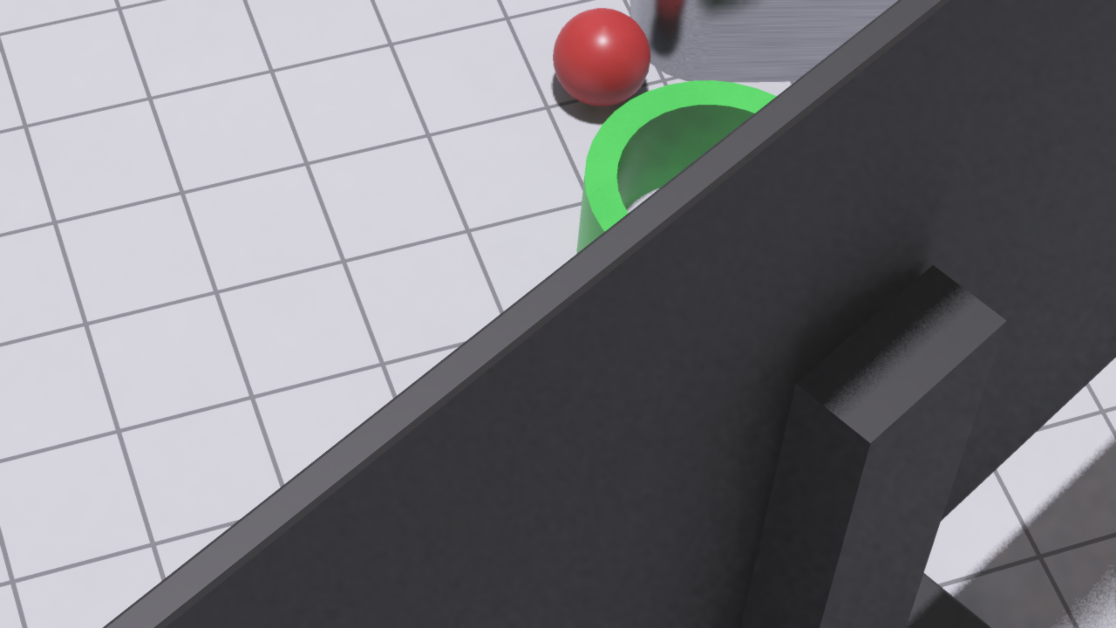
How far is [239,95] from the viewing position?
108.8 centimetres

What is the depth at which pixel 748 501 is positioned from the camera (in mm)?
715

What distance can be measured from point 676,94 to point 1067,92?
0.348 meters

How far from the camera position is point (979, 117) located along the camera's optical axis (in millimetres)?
662

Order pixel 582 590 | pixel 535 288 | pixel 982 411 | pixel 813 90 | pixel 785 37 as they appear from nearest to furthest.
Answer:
1. pixel 535 288
2. pixel 813 90
3. pixel 582 590
4. pixel 982 411
5. pixel 785 37

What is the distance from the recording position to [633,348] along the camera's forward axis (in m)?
0.583

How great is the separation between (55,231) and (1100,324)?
16.12 inches

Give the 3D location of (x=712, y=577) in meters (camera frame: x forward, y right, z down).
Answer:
(0.733, 0.043, 0.073)

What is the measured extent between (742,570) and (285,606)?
0.247 metres

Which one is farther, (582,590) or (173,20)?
(173,20)

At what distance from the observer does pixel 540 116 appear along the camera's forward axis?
1091 mm

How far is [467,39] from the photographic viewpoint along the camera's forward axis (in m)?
1.113

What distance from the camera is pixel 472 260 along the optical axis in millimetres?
1046

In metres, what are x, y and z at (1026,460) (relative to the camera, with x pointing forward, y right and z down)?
(1.005, 0.177, 0.055)

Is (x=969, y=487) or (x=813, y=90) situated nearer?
(x=813, y=90)

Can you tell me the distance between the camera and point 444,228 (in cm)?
105.4

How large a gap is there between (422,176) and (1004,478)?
0.260 m
